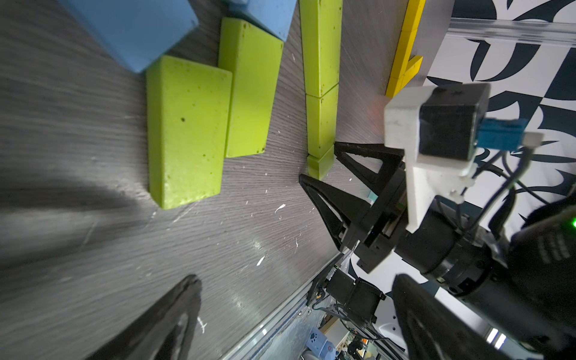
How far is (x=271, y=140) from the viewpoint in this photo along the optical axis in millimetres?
151

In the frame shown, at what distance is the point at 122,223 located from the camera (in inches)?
3.60

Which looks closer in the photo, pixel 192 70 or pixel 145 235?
pixel 192 70

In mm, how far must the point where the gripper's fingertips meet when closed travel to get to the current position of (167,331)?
52

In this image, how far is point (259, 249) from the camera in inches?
7.94

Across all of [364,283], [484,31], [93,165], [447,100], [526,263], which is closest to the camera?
[93,165]

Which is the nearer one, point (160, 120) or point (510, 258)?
point (160, 120)

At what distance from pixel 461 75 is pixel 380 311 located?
702mm

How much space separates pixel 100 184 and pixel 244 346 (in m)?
0.281

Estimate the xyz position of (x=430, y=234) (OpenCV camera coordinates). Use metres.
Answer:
(0.105, 0.044, 0.154)

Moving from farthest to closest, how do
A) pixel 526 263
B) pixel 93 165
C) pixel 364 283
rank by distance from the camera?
pixel 364 283
pixel 526 263
pixel 93 165

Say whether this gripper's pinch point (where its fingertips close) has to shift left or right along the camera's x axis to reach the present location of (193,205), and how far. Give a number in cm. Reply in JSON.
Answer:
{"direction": "left", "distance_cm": 5.9}

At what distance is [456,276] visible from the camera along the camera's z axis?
0.485 ft

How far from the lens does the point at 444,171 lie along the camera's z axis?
4.37 inches

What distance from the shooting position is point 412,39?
297 millimetres

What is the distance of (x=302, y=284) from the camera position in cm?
39.4

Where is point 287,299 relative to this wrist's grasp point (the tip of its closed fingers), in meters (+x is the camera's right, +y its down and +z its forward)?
(-0.010, 0.153, 0.250)

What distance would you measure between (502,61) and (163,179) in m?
0.900

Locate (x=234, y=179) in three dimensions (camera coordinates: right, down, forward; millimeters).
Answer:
(-40, 4, 137)

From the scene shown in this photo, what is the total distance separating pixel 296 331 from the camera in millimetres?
493

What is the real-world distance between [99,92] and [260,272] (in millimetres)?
203

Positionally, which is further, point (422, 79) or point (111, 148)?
point (422, 79)

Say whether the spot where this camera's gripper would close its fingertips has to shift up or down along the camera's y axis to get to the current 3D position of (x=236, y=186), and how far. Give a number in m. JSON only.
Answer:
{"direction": "up", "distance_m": 0.042}

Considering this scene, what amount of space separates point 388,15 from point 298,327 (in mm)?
597

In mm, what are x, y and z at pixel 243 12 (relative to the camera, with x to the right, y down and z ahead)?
(-22, -68, 90)

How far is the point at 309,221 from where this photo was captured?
28.7 cm

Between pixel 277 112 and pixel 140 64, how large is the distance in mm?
88
